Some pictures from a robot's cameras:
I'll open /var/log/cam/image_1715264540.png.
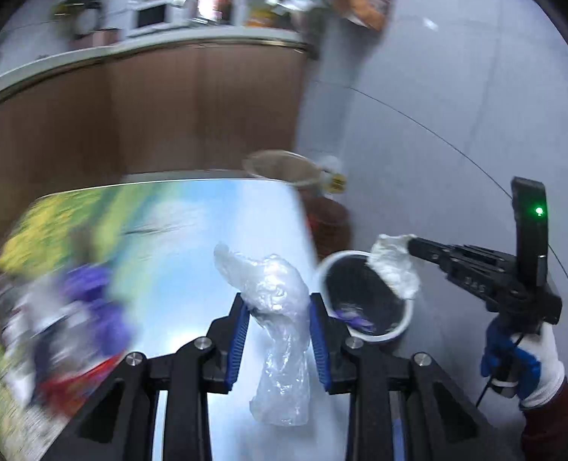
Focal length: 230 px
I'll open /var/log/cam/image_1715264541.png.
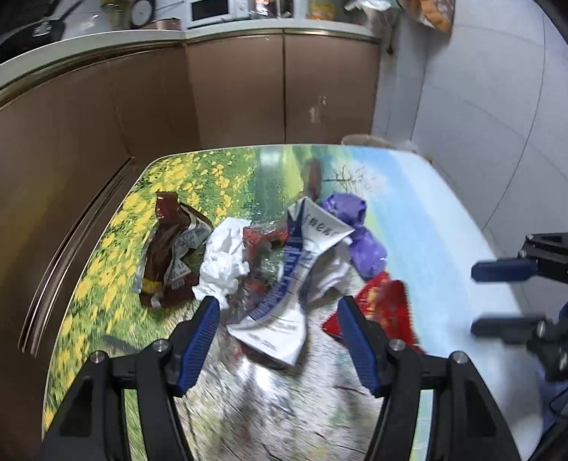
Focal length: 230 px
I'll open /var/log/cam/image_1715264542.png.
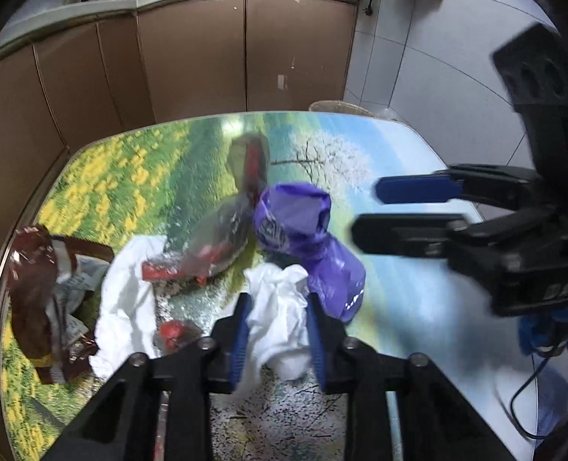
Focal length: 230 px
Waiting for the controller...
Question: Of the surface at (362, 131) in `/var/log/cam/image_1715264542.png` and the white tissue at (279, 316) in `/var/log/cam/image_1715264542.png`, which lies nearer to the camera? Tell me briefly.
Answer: The nearer one is the white tissue at (279, 316) in `/var/log/cam/image_1715264542.png`.

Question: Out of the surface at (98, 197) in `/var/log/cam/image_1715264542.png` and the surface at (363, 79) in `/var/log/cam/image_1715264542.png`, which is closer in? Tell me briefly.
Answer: Should be the surface at (98, 197) in `/var/log/cam/image_1715264542.png`.

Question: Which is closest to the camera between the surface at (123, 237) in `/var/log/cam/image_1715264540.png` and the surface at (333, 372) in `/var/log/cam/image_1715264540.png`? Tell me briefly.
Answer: Closer: the surface at (333, 372) in `/var/log/cam/image_1715264540.png`

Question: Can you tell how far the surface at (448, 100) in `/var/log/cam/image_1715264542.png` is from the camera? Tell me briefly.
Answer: 0.495 metres from the camera.

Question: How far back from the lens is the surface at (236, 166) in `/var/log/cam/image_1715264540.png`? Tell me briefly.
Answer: Roughly 1.122 metres from the viewpoint.

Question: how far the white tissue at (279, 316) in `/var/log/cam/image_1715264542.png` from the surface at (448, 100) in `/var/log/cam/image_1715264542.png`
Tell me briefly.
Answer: About 0.781 metres.

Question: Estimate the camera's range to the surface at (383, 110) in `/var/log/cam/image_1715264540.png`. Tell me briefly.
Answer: Roughly 0.591 metres.

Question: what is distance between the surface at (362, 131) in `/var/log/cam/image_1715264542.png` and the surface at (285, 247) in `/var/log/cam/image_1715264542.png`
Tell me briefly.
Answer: Close to 0.242 metres.

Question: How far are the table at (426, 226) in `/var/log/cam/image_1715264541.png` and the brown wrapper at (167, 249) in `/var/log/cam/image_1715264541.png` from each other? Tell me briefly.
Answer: Estimated: 0.308 metres.

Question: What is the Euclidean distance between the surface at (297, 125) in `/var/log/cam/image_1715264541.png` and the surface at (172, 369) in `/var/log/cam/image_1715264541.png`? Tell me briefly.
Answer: 1.170 metres or so.

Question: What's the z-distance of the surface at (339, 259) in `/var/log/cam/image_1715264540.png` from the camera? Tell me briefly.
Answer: Approximately 0.553 metres.

